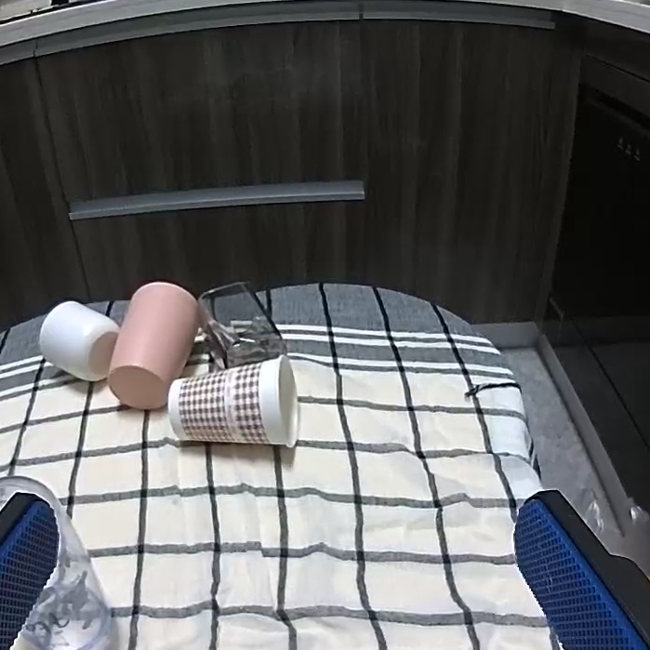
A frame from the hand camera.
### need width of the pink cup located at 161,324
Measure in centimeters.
6.6 cm

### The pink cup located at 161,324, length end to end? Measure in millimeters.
121 mm

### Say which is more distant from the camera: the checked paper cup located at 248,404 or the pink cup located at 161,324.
the pink cup

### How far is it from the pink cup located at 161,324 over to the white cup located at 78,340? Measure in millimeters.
83 mm

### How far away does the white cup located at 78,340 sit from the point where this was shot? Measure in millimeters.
511 mm

